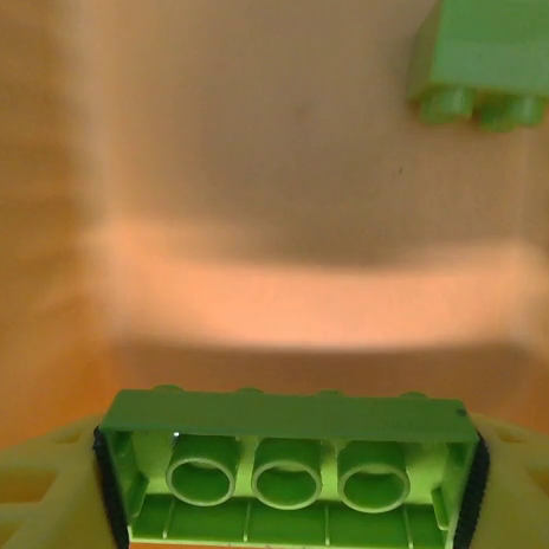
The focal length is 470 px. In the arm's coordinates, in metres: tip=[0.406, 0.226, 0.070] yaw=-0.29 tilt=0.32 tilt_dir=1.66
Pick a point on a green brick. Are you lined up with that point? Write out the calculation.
Green brick: pixel (497, 55)
Where the gripper would land: (291, 441)
Error right in the picture ≈ 0.042 m
Error up in the picture ≈ 0.078 m
Picture right, in the arm's axes = (cos(yaw), sin(yaw)) = (cos(-0.29), sin(-0.29)) = (0.958, -0.286)
Picture up, in the arm's axes = (-sin(yaw), cos(yaw)) = (0.286, 0.958)
Move = error right × picture right + error up × picture up = 0.042 × (0.958, -0.286) + 0.078 × (0.286, 0.958) = (0.063, 0.063) m
Target = tip + move = (0.406, 0.226) + (0.063, 0.063) = (0.469, 0.289) m
Length of the move = √(0.063² + 0.063²) = 0.089 m
Lined up (within 0.02 m)? 0.089 ≥ 0.02, so no
